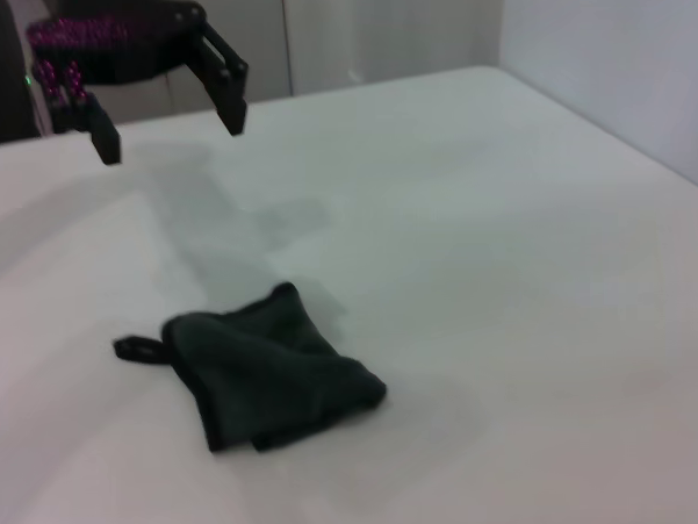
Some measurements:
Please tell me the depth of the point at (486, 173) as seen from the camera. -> The depth is 24.8 in.
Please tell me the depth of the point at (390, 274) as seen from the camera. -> The depth is 20.0 in.
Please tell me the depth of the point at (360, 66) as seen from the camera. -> The depth is 63.8 in.
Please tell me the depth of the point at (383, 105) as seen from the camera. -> The depth is 29.8 in.
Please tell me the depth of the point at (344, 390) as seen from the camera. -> The depth is 15.1 in.
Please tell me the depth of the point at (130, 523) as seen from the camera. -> The depth is 13.6 in.
